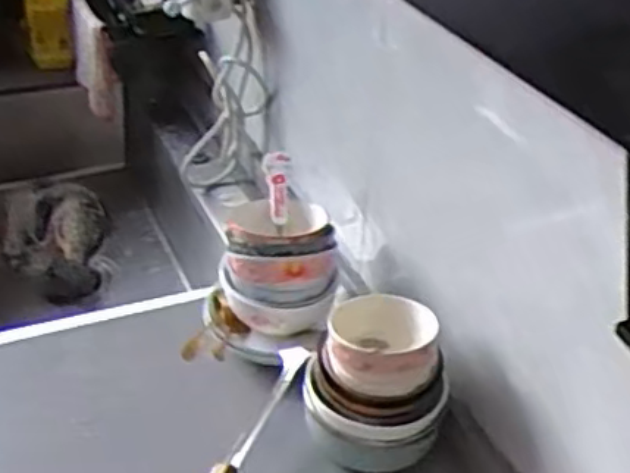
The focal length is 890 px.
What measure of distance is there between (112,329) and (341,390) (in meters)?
0.355

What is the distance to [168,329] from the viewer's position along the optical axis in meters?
1.093

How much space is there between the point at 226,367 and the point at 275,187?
9.03 inches

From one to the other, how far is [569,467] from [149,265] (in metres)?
0.910

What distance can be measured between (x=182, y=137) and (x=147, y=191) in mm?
150

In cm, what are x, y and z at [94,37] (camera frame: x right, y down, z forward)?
(-40.8, -36.8, 163.6)

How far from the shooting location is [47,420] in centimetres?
96.9

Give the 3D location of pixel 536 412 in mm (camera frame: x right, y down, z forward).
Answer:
(201, 159, 806)

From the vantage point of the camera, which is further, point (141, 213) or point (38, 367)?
point (141, 213)

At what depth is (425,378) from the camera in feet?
2.783

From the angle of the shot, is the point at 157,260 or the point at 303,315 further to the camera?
the point at 157,260

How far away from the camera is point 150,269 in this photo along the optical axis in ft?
4.959

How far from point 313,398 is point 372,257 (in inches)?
14.12

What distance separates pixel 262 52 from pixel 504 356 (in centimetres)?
65.4

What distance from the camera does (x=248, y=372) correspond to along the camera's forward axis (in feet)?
3.353

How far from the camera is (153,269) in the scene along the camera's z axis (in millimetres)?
1510

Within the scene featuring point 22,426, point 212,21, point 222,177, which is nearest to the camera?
point 22,426

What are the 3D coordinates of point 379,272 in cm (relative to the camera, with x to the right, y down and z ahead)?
(9.0, 5.0, 123.3)

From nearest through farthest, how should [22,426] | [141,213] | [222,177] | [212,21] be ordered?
[22,426] → [212,21] → [222,177] → [141,213]

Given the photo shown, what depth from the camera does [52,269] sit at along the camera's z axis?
1.508m

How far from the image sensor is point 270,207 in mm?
1093

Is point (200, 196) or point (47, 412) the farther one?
point (200, 196)

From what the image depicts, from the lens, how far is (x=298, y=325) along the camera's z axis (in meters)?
1.026
